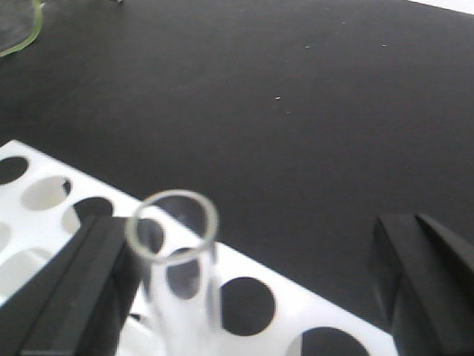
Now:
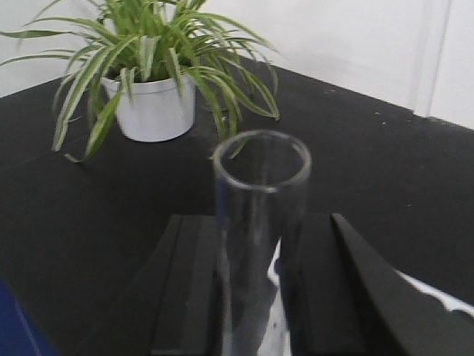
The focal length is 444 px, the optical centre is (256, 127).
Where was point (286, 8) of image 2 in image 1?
out of view
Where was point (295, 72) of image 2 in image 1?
out of view
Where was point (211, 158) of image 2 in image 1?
[0, 57]
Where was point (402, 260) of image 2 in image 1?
[253, 178]
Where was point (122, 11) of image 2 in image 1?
out of view
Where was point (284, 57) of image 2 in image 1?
out of view
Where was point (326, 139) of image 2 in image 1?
[184, 21]
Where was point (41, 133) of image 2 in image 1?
out of view
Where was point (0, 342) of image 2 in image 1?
out of view
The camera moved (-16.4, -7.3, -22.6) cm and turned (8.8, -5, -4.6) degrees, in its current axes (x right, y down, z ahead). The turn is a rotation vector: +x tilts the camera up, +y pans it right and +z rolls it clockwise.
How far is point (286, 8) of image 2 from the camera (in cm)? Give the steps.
Match in image 1: out of view, so can't triangulate
Depth ~ 102.7 cm
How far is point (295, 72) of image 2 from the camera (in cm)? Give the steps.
Match in image 1: out of view, so can't triangulate
Depth ~ 108.5 cm
